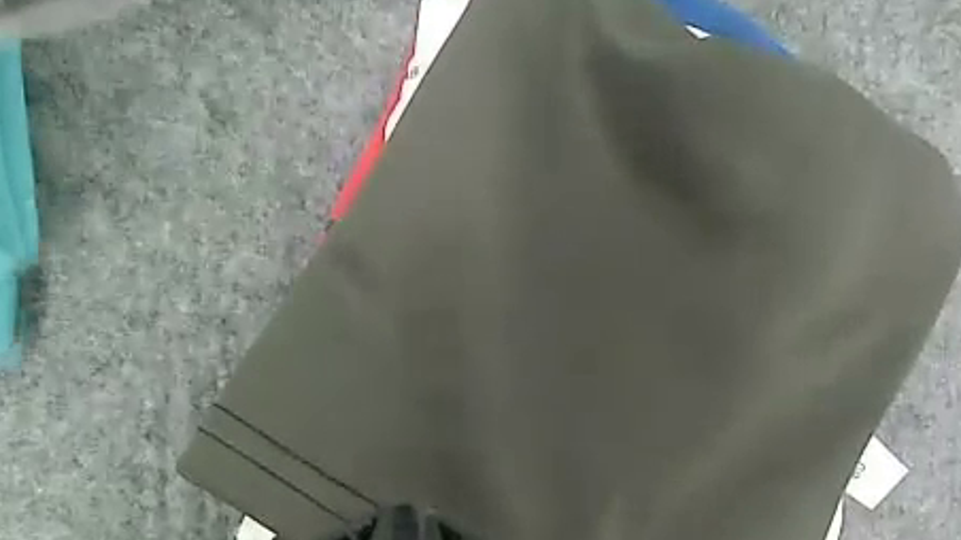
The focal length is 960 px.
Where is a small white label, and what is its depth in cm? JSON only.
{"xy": [877, 475], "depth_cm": 24.2}
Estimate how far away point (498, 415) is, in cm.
23.2
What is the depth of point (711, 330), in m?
0.236
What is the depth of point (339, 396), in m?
0.235
